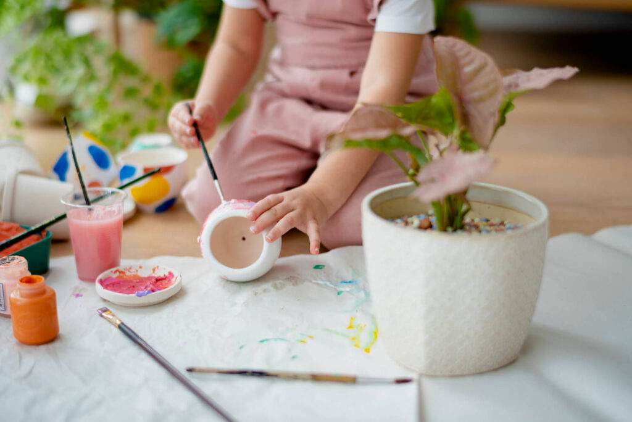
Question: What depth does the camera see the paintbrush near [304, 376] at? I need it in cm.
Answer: It's about 78.0 cm away.

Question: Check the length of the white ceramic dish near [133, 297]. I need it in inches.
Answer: 3.2 in, roughly.

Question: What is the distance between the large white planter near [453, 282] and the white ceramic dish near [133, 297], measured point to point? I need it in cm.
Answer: Best guess: 32.3 cm.

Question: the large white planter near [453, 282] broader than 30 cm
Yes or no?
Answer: No

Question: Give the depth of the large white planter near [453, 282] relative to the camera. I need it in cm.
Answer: It's roughly 73.1 cm from the lens.

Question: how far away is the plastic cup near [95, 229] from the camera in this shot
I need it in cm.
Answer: Estimated at 92.8 cm.

